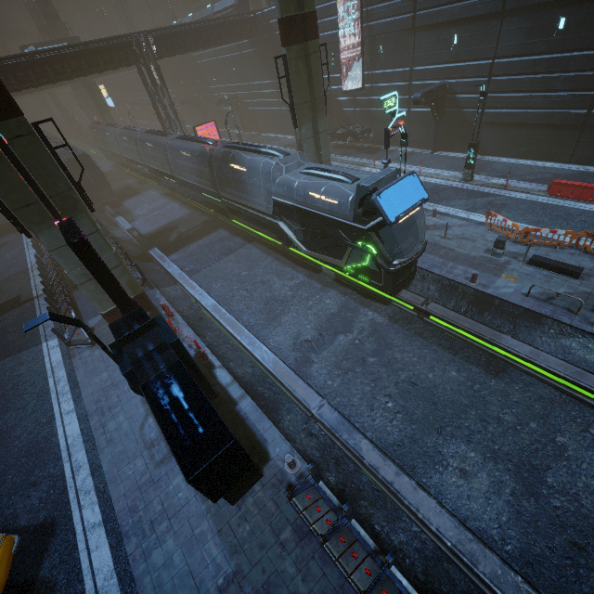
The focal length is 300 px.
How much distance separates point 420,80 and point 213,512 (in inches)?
1193

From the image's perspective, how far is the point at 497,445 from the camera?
30.4 ft

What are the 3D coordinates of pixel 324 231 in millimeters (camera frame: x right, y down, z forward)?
(1303, -3114, 14133)

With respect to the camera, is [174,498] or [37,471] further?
[37,471]

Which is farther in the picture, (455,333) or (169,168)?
(169,168)

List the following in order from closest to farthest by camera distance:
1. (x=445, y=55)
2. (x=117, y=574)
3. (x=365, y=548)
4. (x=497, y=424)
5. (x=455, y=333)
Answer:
(x=365, y=548) → (x=117, y=574) → (x=497, y=424) → (x=455, y=333) → (x=445, y=55)

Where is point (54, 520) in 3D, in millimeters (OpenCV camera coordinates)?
(-7323, 6735, 8961)

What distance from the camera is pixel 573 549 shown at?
289 inches

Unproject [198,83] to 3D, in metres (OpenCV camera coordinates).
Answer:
(-16.07, -34.63, 48.28)

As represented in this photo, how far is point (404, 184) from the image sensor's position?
1145 centimetres

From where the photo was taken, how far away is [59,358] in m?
14.3

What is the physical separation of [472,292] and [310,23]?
15.5 meters

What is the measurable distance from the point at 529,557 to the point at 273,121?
44.6 metres

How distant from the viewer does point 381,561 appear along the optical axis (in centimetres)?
687

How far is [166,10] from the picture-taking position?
2539 inches

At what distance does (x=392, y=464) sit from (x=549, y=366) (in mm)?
6494

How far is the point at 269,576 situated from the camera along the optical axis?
7145mm

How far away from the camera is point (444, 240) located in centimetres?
1580

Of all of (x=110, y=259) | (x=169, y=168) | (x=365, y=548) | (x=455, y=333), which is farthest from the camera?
(x=169, y=168)

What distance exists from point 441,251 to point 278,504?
13207mm

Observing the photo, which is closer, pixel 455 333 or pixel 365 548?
pixel 365 548

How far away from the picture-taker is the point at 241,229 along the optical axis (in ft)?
76.9

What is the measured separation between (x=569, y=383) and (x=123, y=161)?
47.6 metres
